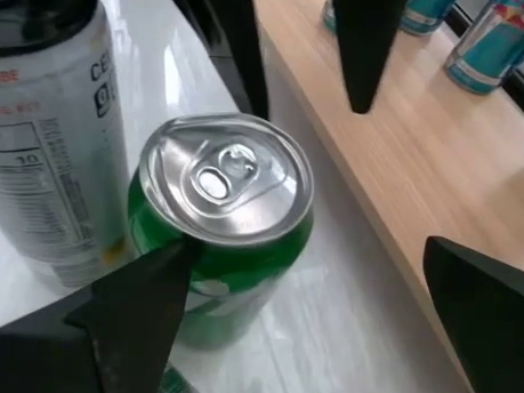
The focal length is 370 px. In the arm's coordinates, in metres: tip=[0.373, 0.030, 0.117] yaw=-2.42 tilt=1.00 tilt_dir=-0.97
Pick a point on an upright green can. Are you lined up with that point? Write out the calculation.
Upright green can: pixel (223, 221)
Spot straight below the gripper: (252, 359)
Offset right in the image ≈ -0.027 m
Offset up in the image ≈ 0.008 m
Image right, in the arm's axes = (cos(yaw), sin(yaw)) = (cos(-2.42), sin(-2.42)) = (-0.751, -0.661)
Image up, in the arm's axes = (-sin(yaw), cos(yaw)) = (0.661, -0.751)
Move = offset right * image right + offset up * image up = -0.027 * (-0.751, -0.661) + 0.008 * (0.661, -0.751) = (0.026, 0.012) m
Goal = tip + move = (0.373, 0.030) + (0.026, 0.012) = (0.399, 0.042) m
Length of the move = sqrt(0.026^2 + 0.012^2) = 0.029 m
Lined up (within 0.02 m)? 0.029 >= 0.02, so no
